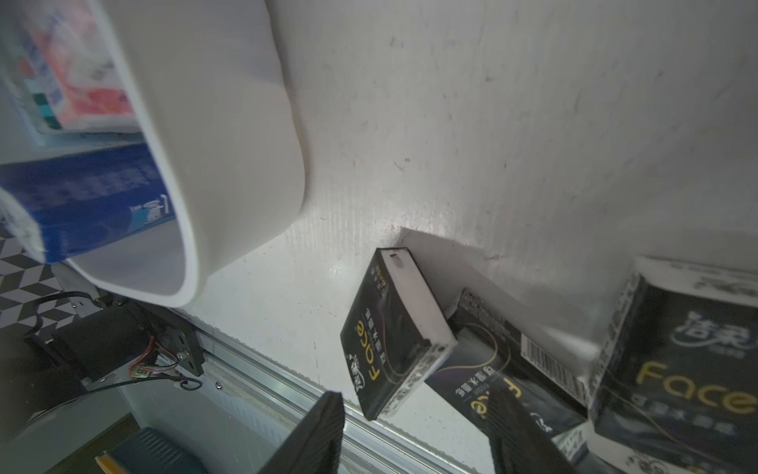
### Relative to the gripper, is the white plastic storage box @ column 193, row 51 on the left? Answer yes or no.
yes

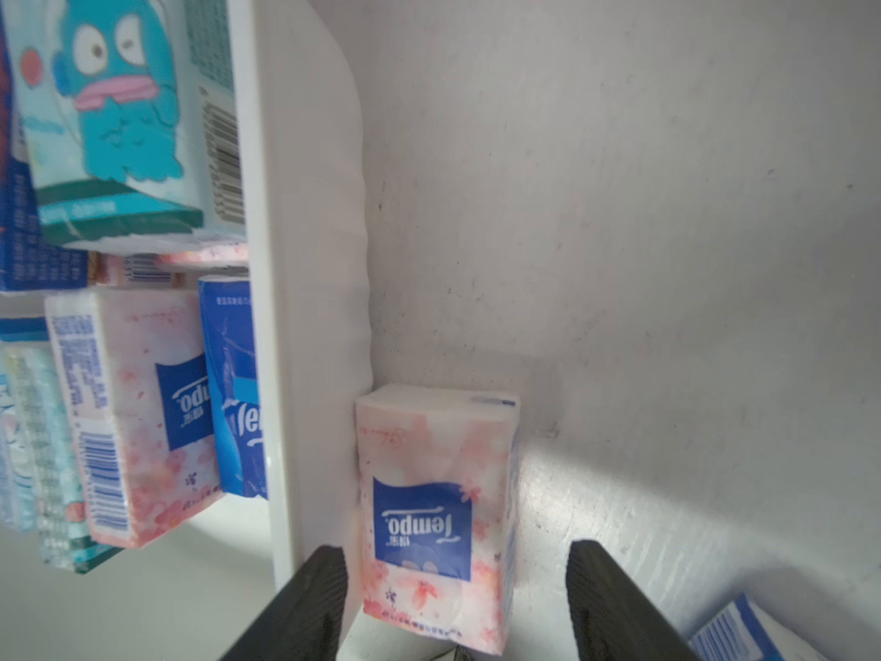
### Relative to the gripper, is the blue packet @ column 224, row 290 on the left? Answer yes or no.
yes

